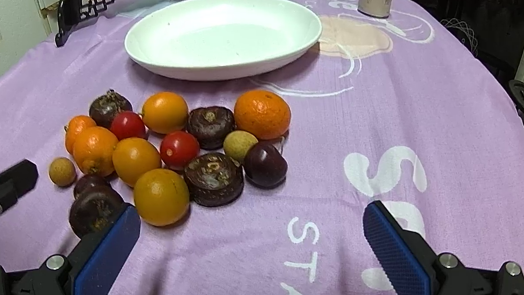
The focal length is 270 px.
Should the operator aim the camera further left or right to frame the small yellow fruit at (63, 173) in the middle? Left
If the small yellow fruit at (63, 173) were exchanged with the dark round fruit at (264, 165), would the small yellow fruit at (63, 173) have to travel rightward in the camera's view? Yes
